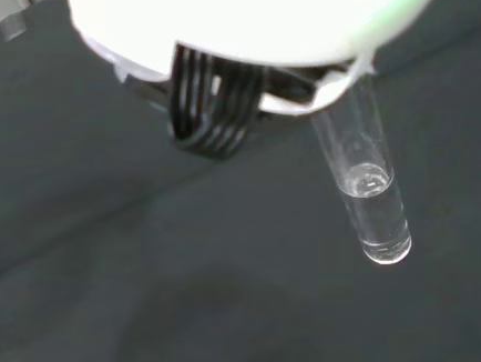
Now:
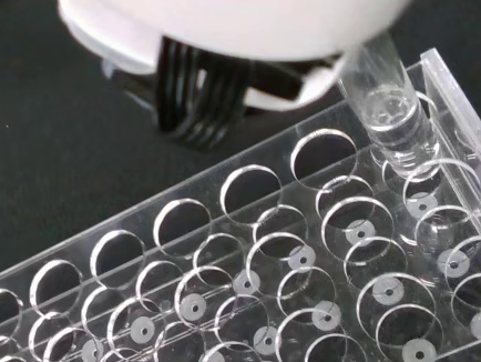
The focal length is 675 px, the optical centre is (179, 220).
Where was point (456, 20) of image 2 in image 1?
[296, 337]
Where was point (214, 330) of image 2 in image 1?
out of view
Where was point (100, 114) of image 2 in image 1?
out of view
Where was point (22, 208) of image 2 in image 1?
out of view
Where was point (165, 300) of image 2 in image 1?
out of view
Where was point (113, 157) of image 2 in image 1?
out of view
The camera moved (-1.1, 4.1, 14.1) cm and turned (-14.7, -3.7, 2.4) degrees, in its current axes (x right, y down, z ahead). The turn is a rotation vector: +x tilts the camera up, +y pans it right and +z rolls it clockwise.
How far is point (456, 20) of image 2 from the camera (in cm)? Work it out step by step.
Match in image 1: (296, 337)
Lens distortion: small
Corrected for the turn = (296, 337) rotated by (14.7, 3.7, -2.4) degrees = (341, 157)
Shift in y = 157 − 20 = 137 px
Pixels from centre = 157 − 220 = -63 px
Depth = (focal length × move down − pixels from centre × move ahead) / shift = (675 × 4.1 − (-63) × 14.1) / 137 = (2767.5 − (-888.3)) / 137 = 3655.8 / 137 = 26.7 cm
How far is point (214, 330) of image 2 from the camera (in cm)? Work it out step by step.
Match in image 1: out of view, so can't triangulate
Depth ≈ 26.4 cm
